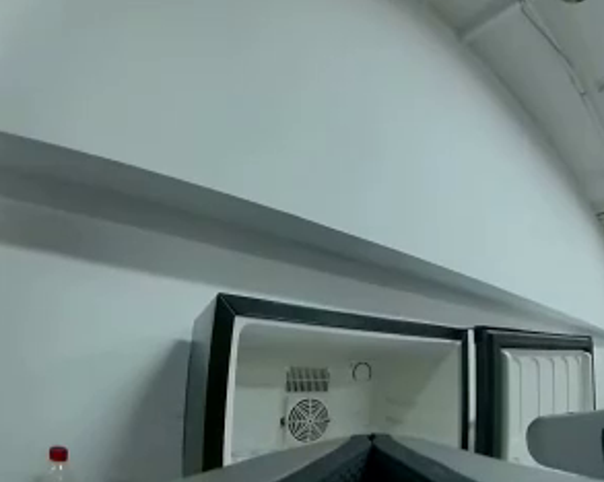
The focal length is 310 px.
The depth of the fridge located at column 337, row 392 is 54.2 cm.
The additional distance from the camera to point column 378, row 128, beyond point column 458, row 349, is 43.7 cm.
The estimated depth of point column 574, row 217 from the camera is 196.0 cm.
For point column 471, row 116 versus point column 312, row 252, the deeper object is point column 471, row 116.
Seen from the camera, point column 132, row 386 lies at a depth of 53.1 cm.
